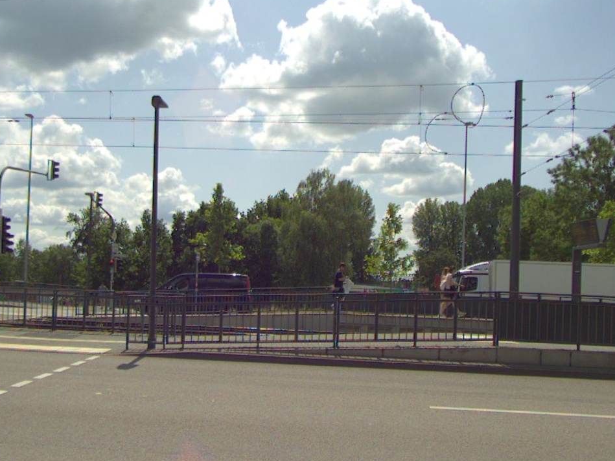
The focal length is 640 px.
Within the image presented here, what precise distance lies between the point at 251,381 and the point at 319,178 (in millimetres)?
62496

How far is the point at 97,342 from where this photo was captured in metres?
11.9

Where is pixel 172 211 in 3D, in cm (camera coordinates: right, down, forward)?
(-1511, -210, 7029)

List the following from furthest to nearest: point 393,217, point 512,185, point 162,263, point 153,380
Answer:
point 162,263 → point 393,217 → point 512,185 → point 153,380

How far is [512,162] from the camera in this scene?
24681 millimetres

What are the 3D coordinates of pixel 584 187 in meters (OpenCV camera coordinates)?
(23.06, -3.34, 58.04)

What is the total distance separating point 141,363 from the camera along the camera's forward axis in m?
9.78

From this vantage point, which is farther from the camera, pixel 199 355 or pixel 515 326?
pixel 515 326

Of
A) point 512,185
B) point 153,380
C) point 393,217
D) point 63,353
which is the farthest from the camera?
point 393,217

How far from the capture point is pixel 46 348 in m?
10.9

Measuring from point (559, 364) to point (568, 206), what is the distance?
4771 cm

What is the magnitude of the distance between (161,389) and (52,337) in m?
5.93

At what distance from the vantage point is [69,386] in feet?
24.4

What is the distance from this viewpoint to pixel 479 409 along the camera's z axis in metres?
7.54

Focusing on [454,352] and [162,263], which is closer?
[454,352]

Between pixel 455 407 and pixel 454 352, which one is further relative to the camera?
pixel 454 352

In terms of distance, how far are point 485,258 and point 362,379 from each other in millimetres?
27611

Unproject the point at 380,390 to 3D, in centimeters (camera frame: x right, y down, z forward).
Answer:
(95, 206, 863)

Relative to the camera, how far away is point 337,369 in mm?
10254

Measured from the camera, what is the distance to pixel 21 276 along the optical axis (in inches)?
1602

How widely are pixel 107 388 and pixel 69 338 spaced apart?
5.42 m

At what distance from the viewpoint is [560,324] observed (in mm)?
11995

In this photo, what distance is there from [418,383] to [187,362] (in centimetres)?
359
